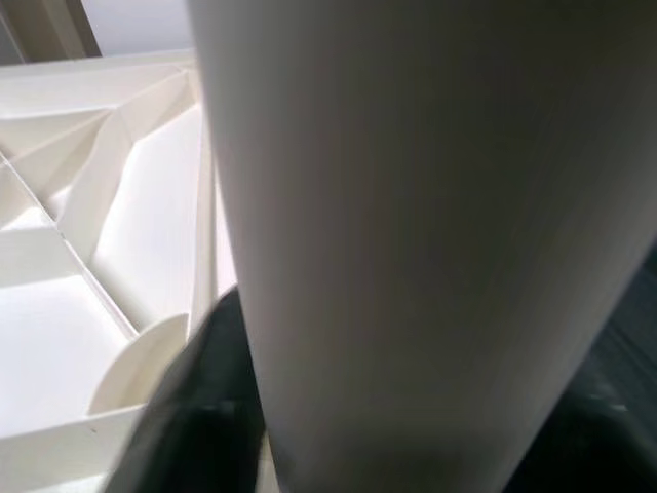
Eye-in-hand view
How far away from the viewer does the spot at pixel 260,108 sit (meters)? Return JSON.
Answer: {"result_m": 0.044}
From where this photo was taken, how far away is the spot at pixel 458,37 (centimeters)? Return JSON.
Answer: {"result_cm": 3.6}
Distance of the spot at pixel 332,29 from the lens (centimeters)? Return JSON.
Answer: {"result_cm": 3.7}
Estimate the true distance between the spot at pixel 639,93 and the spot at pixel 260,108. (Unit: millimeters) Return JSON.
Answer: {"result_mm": 36}
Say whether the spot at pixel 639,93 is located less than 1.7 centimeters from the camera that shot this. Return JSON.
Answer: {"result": false}
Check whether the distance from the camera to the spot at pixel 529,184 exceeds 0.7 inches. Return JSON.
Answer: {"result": true}
